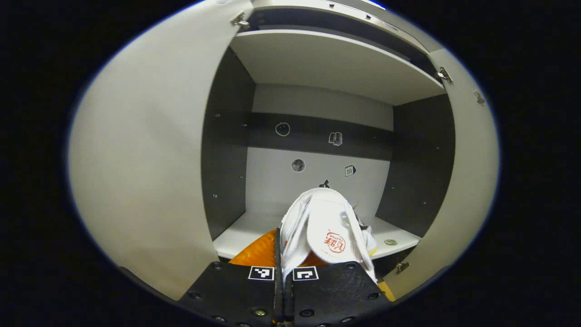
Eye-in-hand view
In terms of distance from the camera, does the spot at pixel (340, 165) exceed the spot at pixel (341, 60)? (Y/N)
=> Y
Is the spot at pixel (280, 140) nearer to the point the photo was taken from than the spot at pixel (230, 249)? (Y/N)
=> N
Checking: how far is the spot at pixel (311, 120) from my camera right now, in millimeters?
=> 389
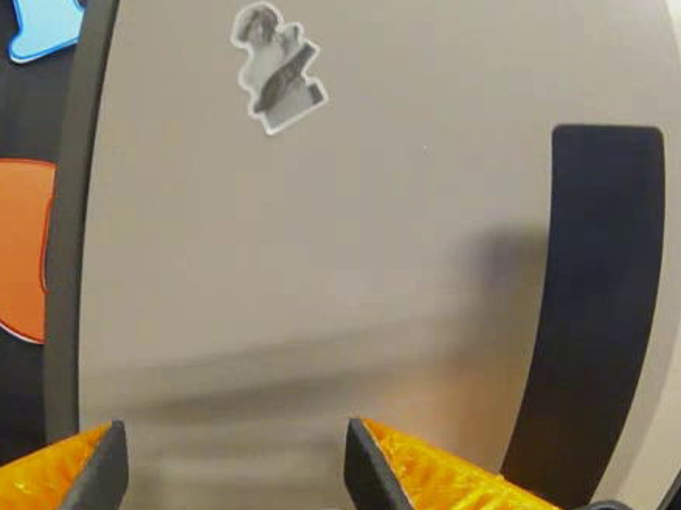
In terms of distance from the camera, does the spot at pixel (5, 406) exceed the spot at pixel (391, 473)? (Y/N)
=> Y
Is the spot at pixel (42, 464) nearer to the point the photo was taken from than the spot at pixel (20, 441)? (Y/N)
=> Y
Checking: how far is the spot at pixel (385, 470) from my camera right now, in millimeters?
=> 123
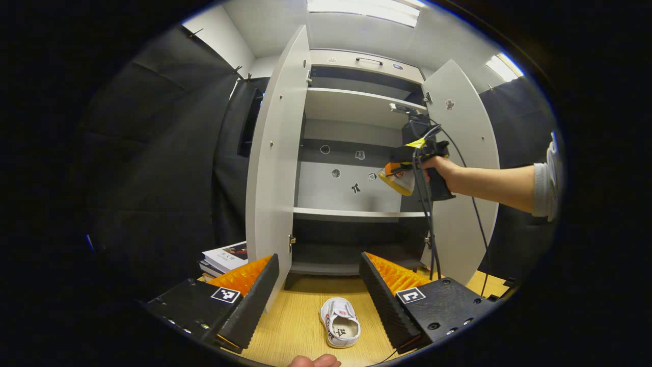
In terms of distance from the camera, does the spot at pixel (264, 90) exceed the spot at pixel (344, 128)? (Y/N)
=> Y
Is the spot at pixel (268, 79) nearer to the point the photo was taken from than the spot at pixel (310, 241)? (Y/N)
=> N
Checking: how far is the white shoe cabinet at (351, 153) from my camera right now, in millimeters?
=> 725
